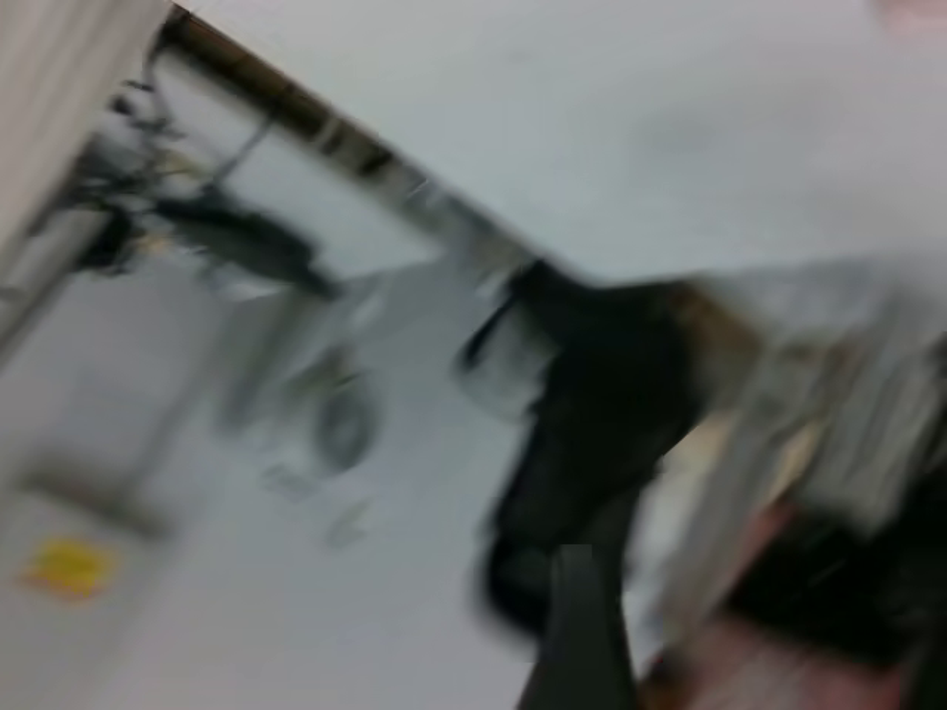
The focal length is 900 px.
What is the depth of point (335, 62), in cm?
63.3
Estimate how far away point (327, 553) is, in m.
2.578
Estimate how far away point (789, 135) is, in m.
0.453
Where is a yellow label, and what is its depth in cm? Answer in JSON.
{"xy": [74, 570], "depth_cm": 229.2}
